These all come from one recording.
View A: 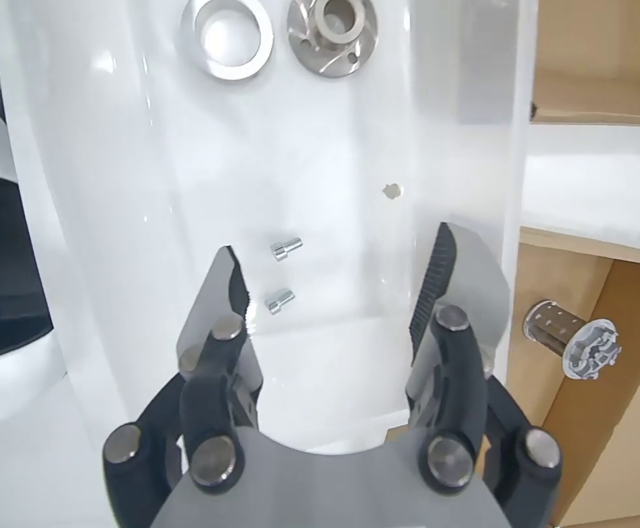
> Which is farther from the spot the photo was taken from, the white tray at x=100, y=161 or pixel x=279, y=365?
Pixel x=279, y=365
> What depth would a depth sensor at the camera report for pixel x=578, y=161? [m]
0.239 m
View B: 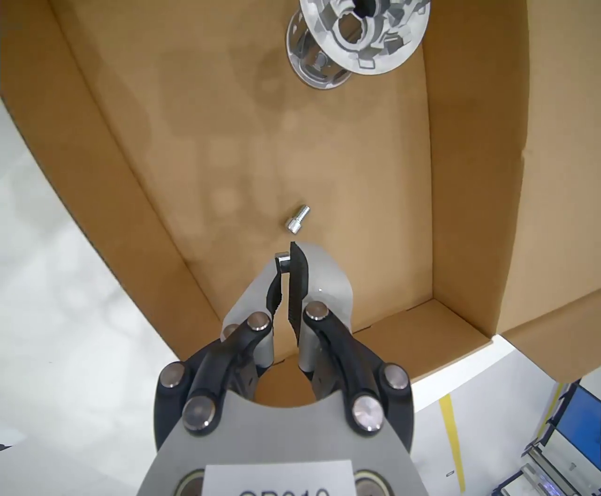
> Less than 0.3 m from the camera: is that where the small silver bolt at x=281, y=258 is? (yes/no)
Yes
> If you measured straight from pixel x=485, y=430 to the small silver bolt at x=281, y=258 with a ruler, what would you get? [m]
2.824 m
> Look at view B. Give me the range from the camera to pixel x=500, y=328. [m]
0.166 m
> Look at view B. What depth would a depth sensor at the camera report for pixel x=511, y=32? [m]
0.087 m
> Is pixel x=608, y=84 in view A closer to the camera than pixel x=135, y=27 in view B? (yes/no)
No
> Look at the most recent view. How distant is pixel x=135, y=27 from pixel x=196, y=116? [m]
0.052 m
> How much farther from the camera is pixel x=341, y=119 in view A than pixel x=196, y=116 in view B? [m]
0.078 m
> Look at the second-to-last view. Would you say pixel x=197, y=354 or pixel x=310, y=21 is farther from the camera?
Pixel x=310, y=21
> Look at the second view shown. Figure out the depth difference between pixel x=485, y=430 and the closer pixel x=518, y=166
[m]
1.693 m
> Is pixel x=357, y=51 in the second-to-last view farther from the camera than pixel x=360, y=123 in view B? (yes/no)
Yes
